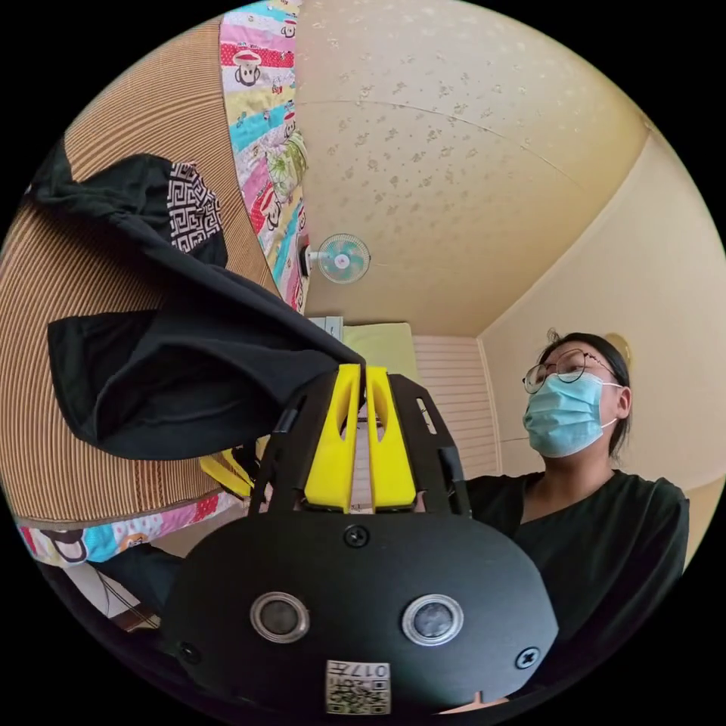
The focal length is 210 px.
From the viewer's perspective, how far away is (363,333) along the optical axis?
100.36 inches

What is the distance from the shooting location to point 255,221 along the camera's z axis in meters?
0.572

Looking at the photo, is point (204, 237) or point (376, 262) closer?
point (204, 237)

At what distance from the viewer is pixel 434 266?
175.7cm

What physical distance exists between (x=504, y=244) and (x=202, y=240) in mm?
2083

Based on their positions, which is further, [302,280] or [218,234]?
[302,280]

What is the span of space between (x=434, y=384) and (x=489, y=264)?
1714mm

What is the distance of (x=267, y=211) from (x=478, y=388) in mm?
3232

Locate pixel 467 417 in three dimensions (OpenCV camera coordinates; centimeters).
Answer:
(143.8, 67.7, 282.1)

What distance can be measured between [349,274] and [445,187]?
2.910 feet

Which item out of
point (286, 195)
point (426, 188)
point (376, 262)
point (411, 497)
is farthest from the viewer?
point (376, 262)

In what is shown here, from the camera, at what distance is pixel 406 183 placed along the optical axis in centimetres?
100.9

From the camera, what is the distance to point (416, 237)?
4.754 ft

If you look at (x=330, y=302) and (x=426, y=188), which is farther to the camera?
(x=330, y=302)

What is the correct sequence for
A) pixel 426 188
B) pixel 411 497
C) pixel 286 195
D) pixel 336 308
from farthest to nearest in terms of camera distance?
1. pixel 336 308
2. pixel 426 188
3. pixel 286 195
4. pixel 411 497

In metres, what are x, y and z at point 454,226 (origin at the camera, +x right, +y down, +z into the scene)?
(0.656, -1.082, 1.323)

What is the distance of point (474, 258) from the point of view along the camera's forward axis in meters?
1.636

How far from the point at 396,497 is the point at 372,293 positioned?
2.205 m

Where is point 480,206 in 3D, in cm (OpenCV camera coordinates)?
(80.7, -115.9, 112.5)

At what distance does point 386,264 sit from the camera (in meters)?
1.727

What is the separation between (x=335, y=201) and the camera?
3.641 ft

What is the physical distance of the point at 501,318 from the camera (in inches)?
101.51

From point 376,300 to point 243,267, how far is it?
180.5cm
